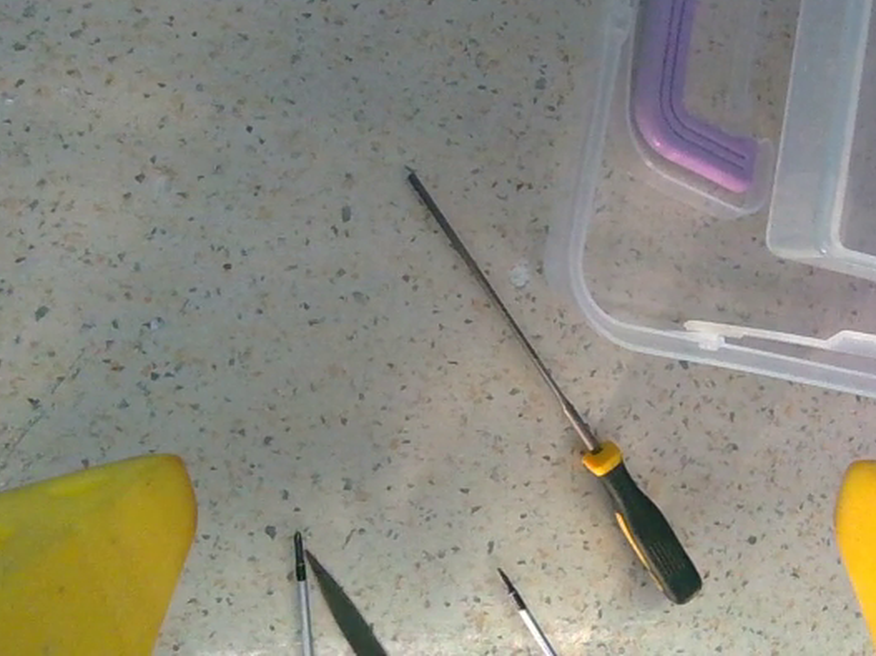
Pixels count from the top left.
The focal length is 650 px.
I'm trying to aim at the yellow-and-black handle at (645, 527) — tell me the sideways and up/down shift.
1.8 inches right, 4.3 inches down

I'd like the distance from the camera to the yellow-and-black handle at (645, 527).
8.7 inches

